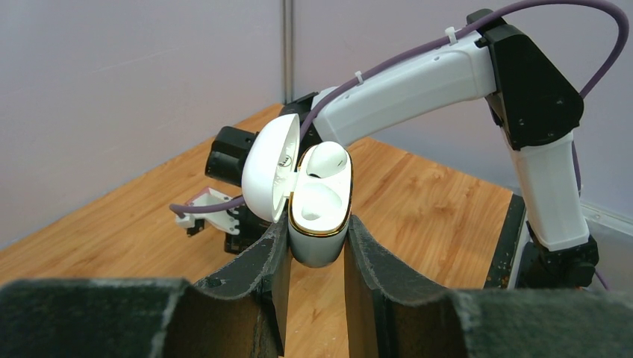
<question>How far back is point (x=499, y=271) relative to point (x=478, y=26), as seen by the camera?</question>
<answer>26.1 cm</answer>
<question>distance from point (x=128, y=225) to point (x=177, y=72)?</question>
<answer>33.7 cm</answer>
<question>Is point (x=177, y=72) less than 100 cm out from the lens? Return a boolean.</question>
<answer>True</answer>
